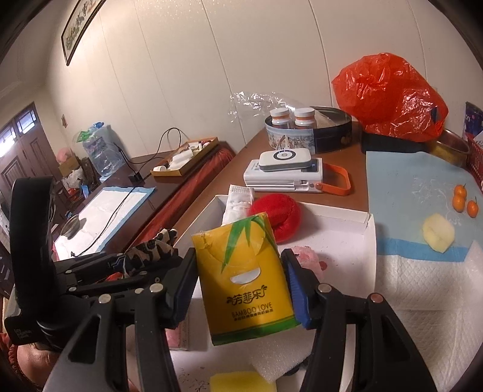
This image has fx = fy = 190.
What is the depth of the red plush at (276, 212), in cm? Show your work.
Actual size ≈ 6.6 cm
Opposite edges: (260, 197), (296, 231)
Apparent size = sqrt((296 - 260)^2 + (231 - 197)^2) = 50 px
Depth = focal length * actual size / apparent size = 190 * 6.6 / 50 = 25.1 cm
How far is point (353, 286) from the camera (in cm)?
17.4
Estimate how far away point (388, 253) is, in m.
0.185
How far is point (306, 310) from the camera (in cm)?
6.5
